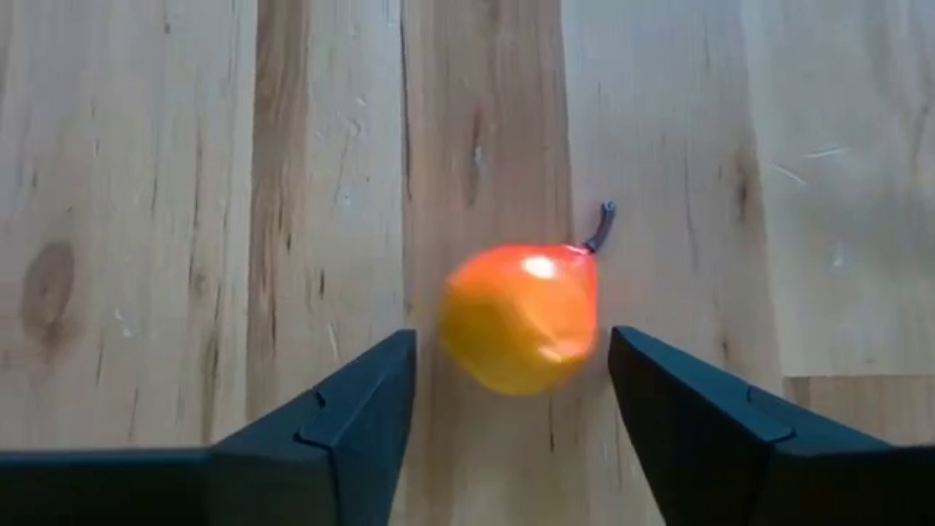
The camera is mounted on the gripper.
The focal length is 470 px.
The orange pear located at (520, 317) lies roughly 1.8 cm from the fingertips.
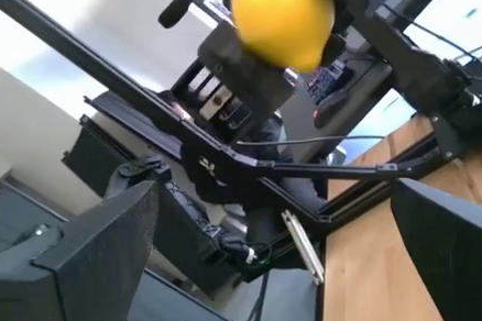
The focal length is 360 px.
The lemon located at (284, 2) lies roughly 7.5 cm from the fingertips.
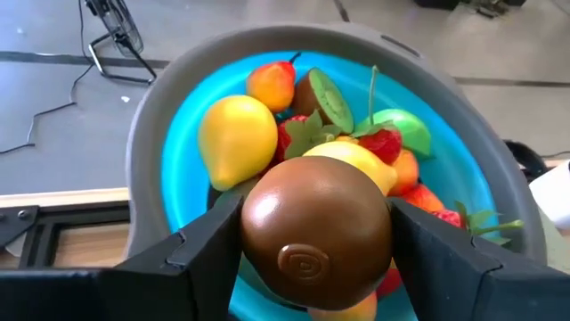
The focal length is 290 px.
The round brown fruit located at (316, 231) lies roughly 2.8 cm from the fingertips.
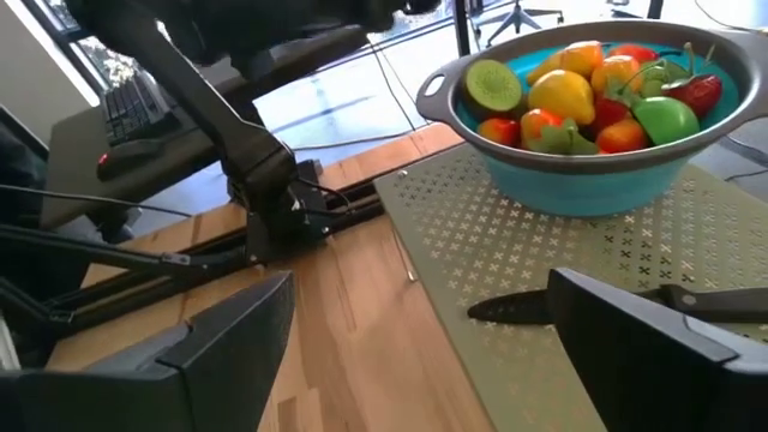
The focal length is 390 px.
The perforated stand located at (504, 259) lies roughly 17.9 cm from the fingertips.
